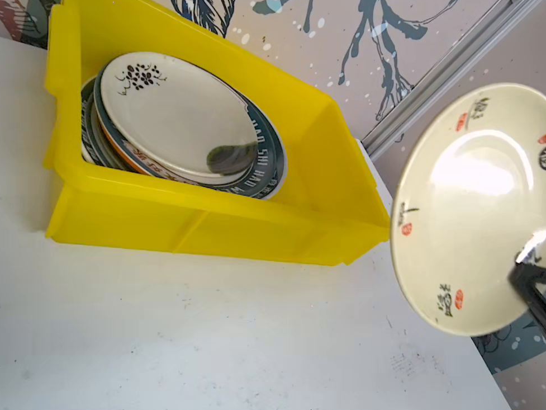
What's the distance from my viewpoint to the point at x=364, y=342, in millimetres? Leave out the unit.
463
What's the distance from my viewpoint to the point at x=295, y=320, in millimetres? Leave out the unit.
420
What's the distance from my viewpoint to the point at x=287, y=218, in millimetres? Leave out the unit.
357
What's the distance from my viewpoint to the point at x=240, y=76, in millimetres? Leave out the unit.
507
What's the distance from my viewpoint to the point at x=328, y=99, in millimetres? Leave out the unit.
577
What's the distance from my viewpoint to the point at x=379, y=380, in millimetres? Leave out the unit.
441
